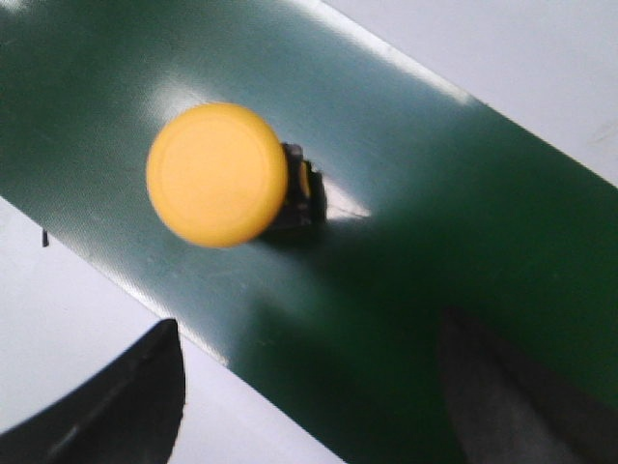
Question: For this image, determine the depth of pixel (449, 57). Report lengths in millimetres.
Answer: about 253mm

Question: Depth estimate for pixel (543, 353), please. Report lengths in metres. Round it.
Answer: about 0.18m

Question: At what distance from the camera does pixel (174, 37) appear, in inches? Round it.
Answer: about 8in

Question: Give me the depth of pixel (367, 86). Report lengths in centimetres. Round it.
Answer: about 19cm

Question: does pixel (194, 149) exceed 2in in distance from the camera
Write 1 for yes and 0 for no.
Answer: 1

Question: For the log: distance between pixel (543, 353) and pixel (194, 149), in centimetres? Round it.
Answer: about 15cm

